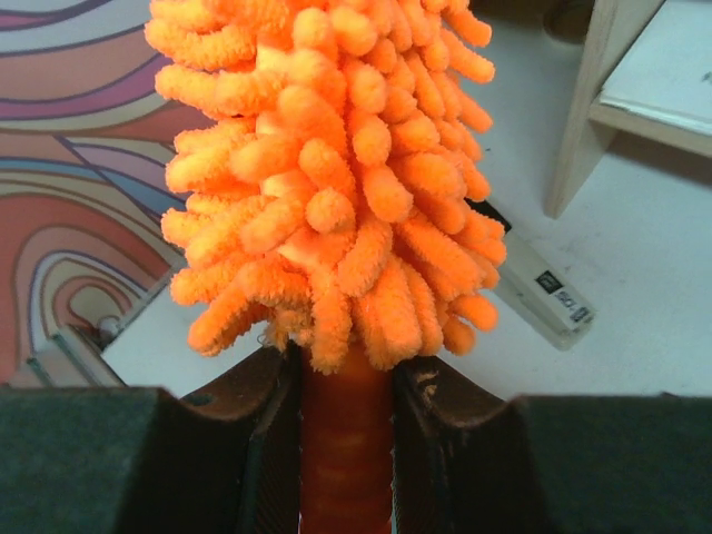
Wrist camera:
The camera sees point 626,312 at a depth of 13 inches.
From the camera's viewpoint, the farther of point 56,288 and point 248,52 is point 56,288.
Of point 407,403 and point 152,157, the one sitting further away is point 152,157.
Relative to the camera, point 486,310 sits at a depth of 4 inches.
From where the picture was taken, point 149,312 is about 17 inches away.
